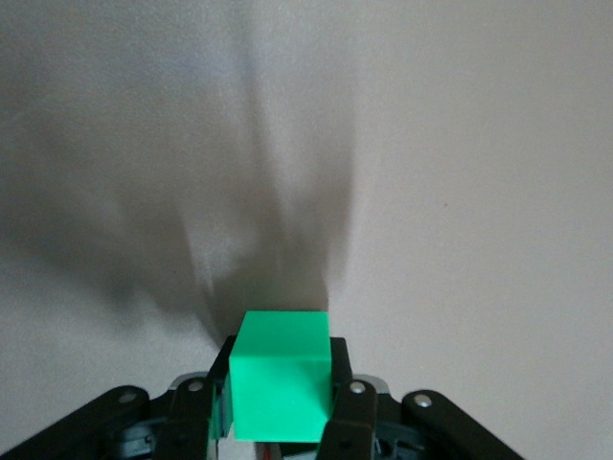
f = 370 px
What's the distance between the green cube @ (282, 374) and the point at (242, 248)? Use centimetres. Round it.
Around 5 centimetres.

What's the distance between the point at (78, 330) and the point at (298, 175)? Use centimetres. Round it.
Around 11 centimetres.

What's the distance between the point at (285, 324) and the point at (426, 168)? Use centimetres. Round it.
Around 9 centimetres.

What's the distance between the point at (533, 286) and the point at (174, 146)? Use centimetres. Round it.
Around 19 centimetres.

Estimate the camera's range to the green cube @ (282, 374). Use centimetres. Round it.
Around 12 centimetres.

Need the camera-distance difference: the point at (533, 286) minus the point at (78, 330). Use centimetres. Round it.
Around 5 centimetres.

The point at (426, 168) is it farther from camera than the point at (174, 146)?
Yes.

How far is the point at (285, 324) from where the picture was taken? Use centimetres. Round it.
Around 15 centimetres.

